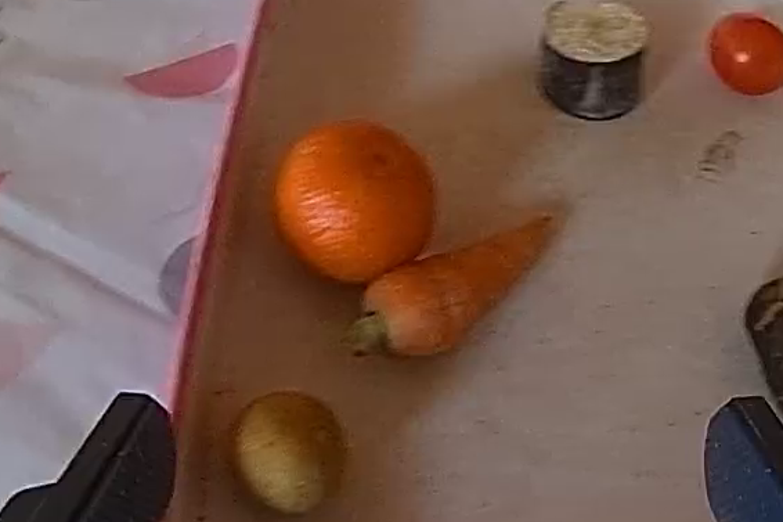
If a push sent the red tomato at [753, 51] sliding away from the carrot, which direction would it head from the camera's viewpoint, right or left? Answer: right
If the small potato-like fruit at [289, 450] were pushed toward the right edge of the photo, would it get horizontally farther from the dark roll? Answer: no
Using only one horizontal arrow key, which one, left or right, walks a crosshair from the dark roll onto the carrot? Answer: left
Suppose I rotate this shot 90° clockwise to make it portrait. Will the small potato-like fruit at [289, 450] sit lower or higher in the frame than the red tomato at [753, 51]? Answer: higher
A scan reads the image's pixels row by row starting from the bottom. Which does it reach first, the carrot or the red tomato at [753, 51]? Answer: the carrot
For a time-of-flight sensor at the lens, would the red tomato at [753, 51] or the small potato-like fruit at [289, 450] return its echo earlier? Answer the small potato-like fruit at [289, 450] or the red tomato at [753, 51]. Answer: the small potato-like fruit
